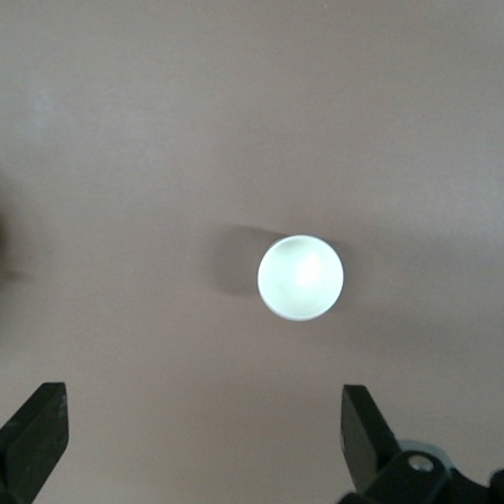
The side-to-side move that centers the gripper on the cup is 73 millimetres right.
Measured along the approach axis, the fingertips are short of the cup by 270 millimetres.
